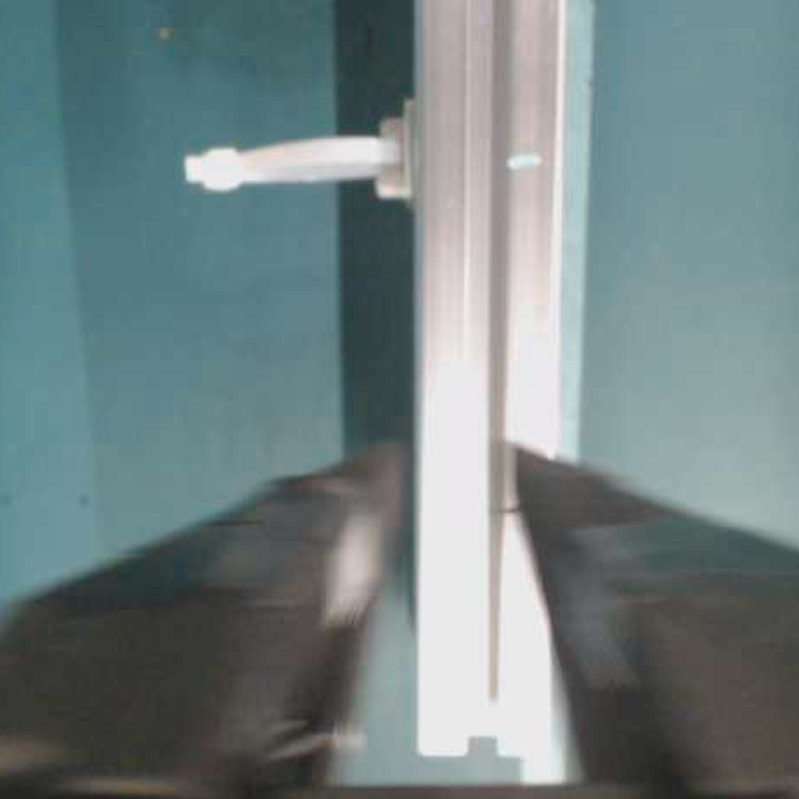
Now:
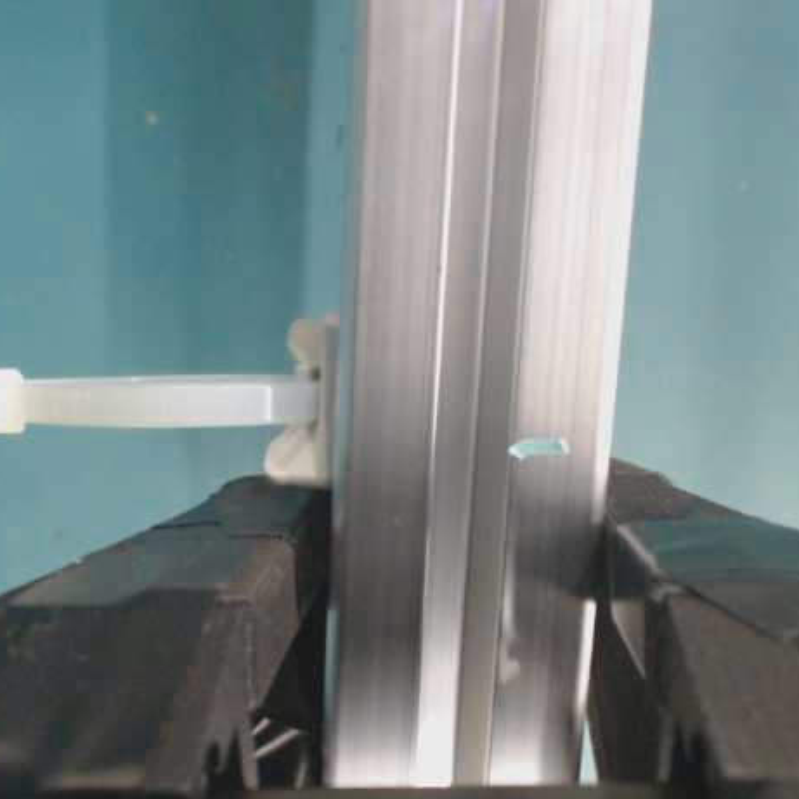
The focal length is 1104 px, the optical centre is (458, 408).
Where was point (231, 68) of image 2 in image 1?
out of view
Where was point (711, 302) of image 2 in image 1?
[786, 173]
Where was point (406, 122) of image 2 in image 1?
out of view
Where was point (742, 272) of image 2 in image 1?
out of view
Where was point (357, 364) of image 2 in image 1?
moved
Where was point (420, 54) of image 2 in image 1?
out of view
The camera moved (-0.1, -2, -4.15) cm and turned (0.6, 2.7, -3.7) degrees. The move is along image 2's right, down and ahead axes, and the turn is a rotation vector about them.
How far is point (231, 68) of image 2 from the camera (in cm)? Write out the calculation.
Same point in image 1: out of view, so can't triangulate
Depth by eye ≈ 30.4 cm
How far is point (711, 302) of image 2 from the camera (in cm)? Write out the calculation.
Same point in image 1: (786, 173)
Lens distortion: small
With the camera's turn undone = (786, 173) rotated by (-0.6, -2.7, 3.7) degrees = (743, 208)
Parallax in y = 208 − 302 = -94 px
Pixels from centre = 208 − 408 = -200 px
Depth = (focal length × move down − pixels from centre × move ahead) ÷ parallax = (1104 × (-2) − (-200) × (-4.15)) ÷ (-94) = (-2208 − 830) ÷ (-94) = -3038 ÷ (-94) = 32.3 cm
